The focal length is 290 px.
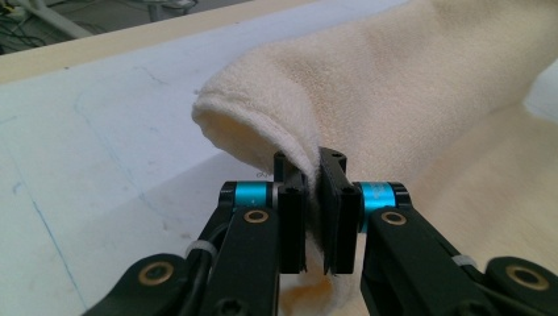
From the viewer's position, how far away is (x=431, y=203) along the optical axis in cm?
22.6

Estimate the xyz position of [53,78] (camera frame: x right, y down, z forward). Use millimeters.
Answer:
(-202, -71, 253)

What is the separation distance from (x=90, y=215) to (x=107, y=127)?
0.259 feet

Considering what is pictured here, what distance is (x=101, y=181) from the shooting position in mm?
196

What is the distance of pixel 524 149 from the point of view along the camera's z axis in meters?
0.289

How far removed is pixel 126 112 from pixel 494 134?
359 mm

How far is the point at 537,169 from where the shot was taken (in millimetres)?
272

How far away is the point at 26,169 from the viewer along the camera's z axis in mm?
193

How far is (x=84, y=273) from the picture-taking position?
159 millimetres

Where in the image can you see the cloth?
(369,84)

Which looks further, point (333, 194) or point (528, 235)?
point (528, 235)

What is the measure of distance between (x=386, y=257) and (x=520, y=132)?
1.132 feet

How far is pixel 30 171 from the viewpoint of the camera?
0.192 meters

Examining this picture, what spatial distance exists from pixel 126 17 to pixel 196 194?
1.709 m

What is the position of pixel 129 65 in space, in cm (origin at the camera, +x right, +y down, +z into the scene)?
(-14.8, -9.2, 28.0)

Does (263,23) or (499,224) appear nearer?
(499,224)

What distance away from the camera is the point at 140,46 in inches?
12.01

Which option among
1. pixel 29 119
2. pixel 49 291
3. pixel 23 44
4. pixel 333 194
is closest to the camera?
pixel 333 194
